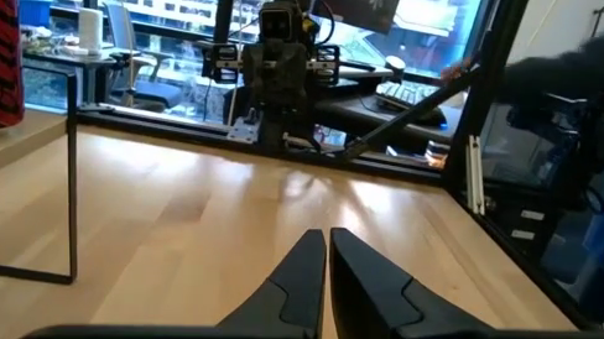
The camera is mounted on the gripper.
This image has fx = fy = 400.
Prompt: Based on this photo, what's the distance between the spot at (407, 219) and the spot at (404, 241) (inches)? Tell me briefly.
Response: The direct distance between the spot at (407, 219) and the spot at (404, 241) works out to 3.0in.

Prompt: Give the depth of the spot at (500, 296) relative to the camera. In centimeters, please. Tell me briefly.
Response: The camera is separated from the spot at (500, 296) by 45.4cm.

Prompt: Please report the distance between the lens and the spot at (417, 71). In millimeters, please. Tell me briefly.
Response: From the lens, the spot at (417, 71) is about 3793mm away.

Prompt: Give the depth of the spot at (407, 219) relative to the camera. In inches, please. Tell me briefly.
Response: The range from the camera to the spot at (407, 219) is 23.8in.

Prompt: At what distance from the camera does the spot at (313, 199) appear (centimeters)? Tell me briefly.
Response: The estimated depth of the spot at (313, 199) from the camera is 60.5cm.

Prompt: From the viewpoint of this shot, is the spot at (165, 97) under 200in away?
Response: yes

